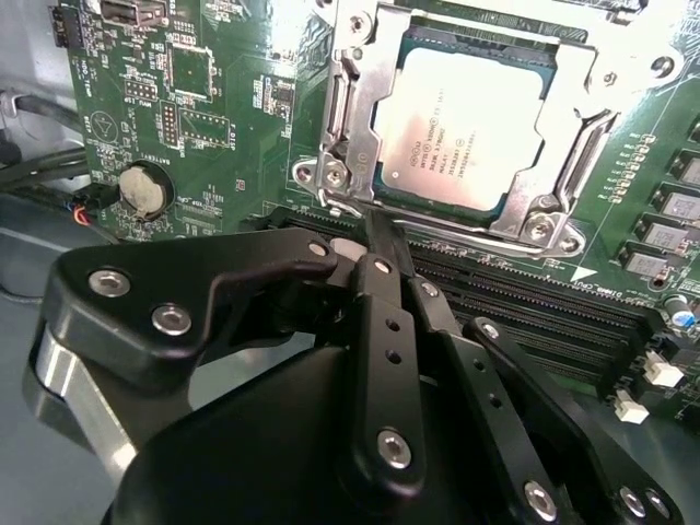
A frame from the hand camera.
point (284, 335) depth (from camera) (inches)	4
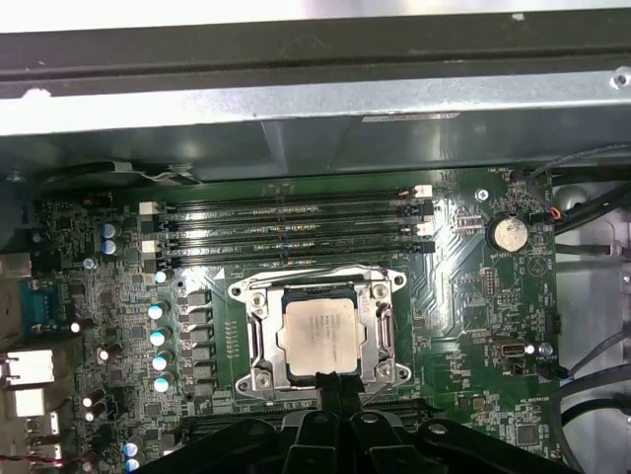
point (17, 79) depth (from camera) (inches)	3
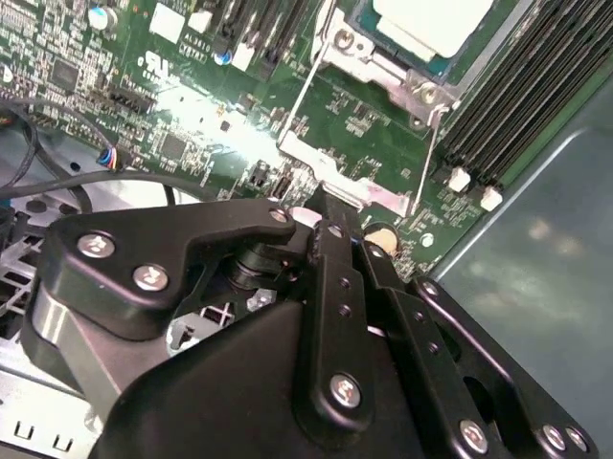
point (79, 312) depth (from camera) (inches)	3
